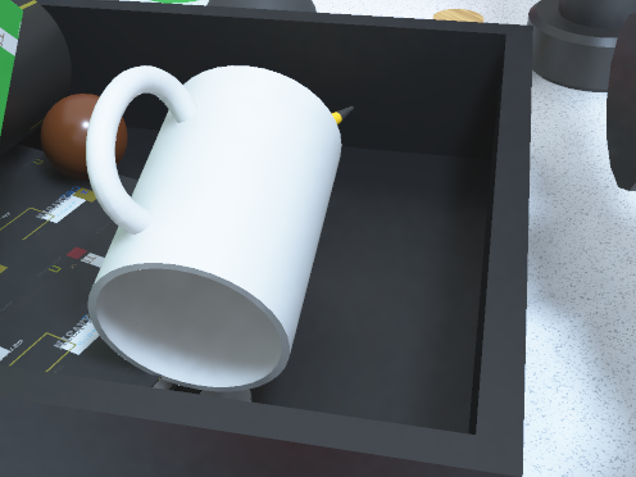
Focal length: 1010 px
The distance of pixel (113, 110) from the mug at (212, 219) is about 51 mm.
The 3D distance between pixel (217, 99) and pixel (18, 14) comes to 88 mm.
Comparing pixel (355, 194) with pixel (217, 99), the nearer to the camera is pixel (217, 99).
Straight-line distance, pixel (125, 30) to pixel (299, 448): 325 mm.
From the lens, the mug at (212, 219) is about 346 mm away.
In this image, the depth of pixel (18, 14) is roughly 394 mm.
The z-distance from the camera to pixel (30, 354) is 395 mm.
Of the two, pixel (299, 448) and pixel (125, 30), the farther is pixel (125, 30).
